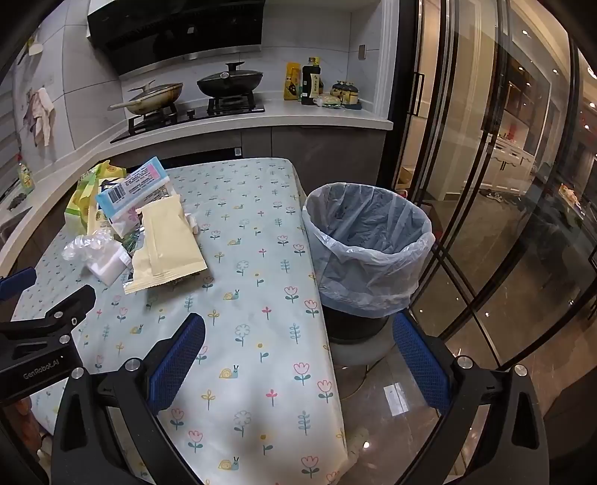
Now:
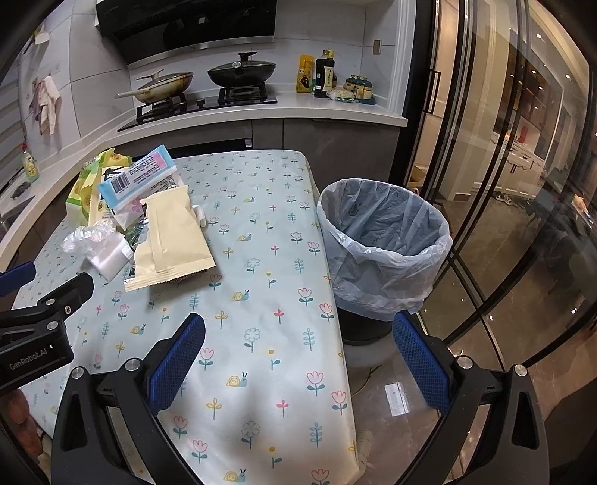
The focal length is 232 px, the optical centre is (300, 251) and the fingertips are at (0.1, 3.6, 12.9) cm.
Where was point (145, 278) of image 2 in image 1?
[143, 282]
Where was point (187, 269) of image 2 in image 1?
[181, 272]
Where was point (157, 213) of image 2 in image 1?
[152, 222]
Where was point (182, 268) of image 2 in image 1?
[176, 271]
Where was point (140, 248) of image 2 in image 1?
[138, 254]
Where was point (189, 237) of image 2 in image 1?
[183, 242]
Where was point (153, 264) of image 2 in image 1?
[150, 268]
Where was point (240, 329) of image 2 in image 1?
[232, 326]
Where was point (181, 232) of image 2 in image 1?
[175, 239]
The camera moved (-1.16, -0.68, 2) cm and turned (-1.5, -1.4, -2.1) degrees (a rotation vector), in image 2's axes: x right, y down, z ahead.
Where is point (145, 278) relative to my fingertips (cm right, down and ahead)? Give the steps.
Match in image 1: (143, 282)
Lens distortion: too large to triangulate
Depth ~ 21.0 cm
Right of the camera ~ -16.8 cm
Down from the camera ~ 3.0 cm
Offset = (right, down, depth) - fingertips = (-16.8, 3.0, 21.0) - (0.1, 3.6, 12.9) = (-16.9, -0.6, 8.1) cm
If I closed now, would that point be between the fingertips? no
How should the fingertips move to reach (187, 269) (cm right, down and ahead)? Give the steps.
Match in image 1: (181, 272)
Lens distortion: too large to triangulate
Depth ~ 23.4 cm
Right of the camera ~ -12.4 cm
Down from the camera ~ 2.0 cm
Offset = (right, down, depth) - fingertips = (-12.4, 2.0, 23.4) - (0.1, 3.6, 12.9) = (-12.5, -1.6, 10.5) cm
If I closed now, would that point be between the fingertips? no
